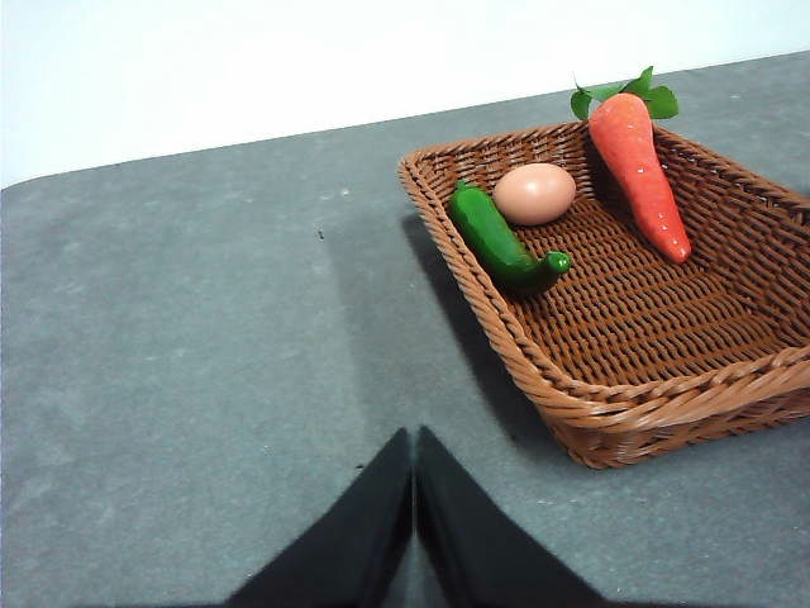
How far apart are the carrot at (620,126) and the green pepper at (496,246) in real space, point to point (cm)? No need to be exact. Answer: 14 cm.
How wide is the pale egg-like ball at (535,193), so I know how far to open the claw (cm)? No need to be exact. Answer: 6 cm.
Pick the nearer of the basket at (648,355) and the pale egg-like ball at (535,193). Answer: The basket.
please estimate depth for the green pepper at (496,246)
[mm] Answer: 358 mm.
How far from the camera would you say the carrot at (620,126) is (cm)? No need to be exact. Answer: 41 cm.
